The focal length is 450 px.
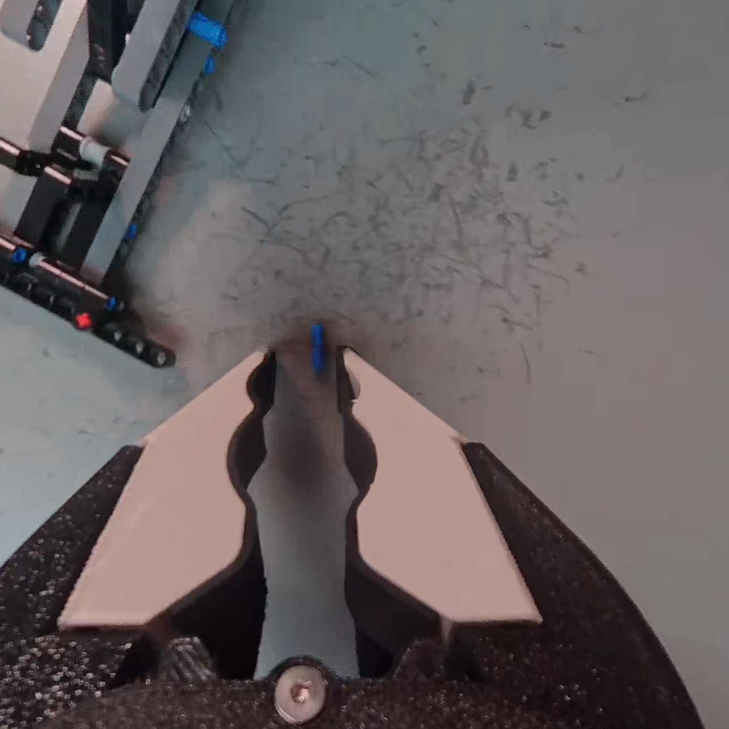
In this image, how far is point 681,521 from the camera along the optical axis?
0.553 feet

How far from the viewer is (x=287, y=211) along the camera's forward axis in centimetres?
16.0

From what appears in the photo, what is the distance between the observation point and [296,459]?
0.153 meters

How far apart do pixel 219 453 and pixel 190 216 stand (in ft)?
0.329

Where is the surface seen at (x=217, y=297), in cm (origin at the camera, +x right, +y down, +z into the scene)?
(-5.2, -2.2, 15.4)

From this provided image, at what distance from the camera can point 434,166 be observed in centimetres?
16.8

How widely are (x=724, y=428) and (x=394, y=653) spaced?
0.158 meters

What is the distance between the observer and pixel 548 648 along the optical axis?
0.198 feet

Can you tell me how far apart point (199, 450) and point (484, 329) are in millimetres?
110

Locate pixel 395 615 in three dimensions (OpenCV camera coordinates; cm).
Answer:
(0.4, 3.9, 6.9)

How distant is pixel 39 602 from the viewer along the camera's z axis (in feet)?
0.187

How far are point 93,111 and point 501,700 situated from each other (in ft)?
0.639

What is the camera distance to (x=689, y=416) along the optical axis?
0.565 feet

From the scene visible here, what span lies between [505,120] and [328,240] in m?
0.074

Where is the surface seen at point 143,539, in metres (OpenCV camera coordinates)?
(-0.037, 0.029, 0.069)

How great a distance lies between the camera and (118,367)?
147 mm

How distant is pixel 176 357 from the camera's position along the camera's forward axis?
15.0cm
